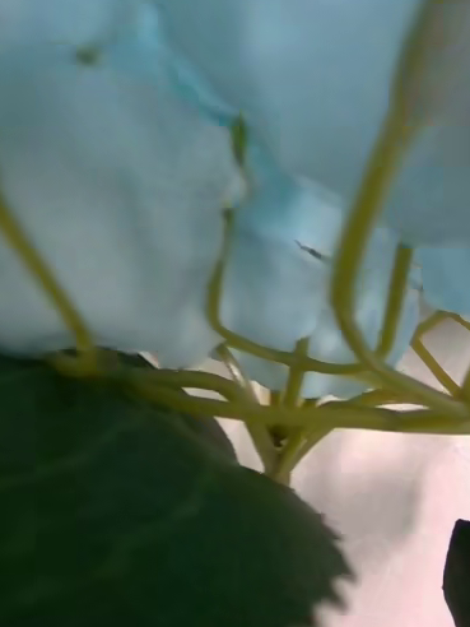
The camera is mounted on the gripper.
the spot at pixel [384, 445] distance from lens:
11.2 centimetres
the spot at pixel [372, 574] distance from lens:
12.6 centimetres
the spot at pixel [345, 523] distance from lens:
12.0 centimetres
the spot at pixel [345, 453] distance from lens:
11.2 centimetres
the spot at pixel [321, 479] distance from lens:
11.5 centimetres
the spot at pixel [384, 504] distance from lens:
11.8 centimetres
